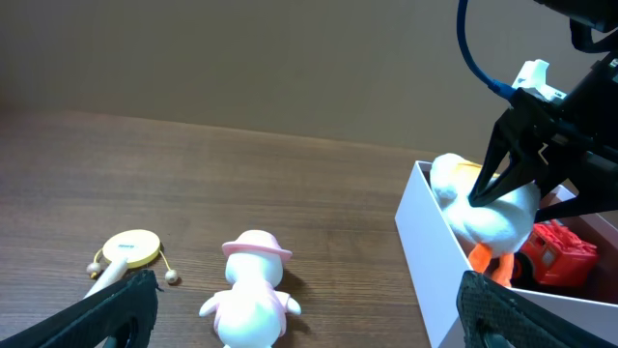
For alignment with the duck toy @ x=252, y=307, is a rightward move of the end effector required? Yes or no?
No
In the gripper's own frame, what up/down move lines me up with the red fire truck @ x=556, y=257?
Go 14.0 cm down.
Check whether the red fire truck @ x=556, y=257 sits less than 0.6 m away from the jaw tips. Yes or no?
Yes
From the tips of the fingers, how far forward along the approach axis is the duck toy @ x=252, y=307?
Something like 9.4 cm.
